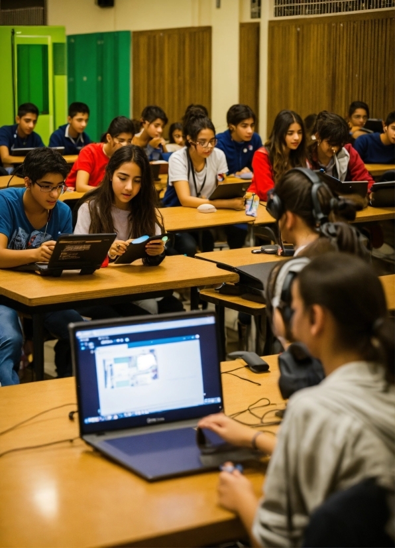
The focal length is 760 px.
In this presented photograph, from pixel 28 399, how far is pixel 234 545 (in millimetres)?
817

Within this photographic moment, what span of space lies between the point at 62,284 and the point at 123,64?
758 cm

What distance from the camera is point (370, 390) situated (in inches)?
51.1

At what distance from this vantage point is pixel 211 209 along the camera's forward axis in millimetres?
4914

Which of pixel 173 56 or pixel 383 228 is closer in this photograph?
pixel 383 228

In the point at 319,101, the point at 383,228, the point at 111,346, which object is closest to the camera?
the point at 111,346

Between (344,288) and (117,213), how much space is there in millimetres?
2544

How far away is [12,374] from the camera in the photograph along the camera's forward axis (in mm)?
2979

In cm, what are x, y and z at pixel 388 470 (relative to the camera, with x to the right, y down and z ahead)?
(31, 32, 123)

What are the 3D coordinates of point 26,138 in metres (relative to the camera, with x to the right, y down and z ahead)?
(-1.83, -1.44, 8.06)

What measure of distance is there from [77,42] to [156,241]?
7572 mm

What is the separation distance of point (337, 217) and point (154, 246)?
144 centimetres

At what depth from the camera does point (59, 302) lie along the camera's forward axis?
306cm

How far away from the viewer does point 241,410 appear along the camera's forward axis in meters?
1.98

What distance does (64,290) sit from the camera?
3.10 meters

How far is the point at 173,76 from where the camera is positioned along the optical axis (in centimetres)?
995

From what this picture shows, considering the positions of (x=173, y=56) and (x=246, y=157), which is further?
(x=173, y=56)

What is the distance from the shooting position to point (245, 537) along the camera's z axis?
1.50 meters

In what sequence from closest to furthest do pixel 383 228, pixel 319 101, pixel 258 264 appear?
pixel 258 264
pixel 383 228
pixel 319 101

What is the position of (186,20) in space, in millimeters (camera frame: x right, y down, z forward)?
(-140, -3248, 9680)

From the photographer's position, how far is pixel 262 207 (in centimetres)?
516

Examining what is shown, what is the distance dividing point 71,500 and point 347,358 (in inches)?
24.7

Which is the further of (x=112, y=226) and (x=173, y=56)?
(x=173, y=56)
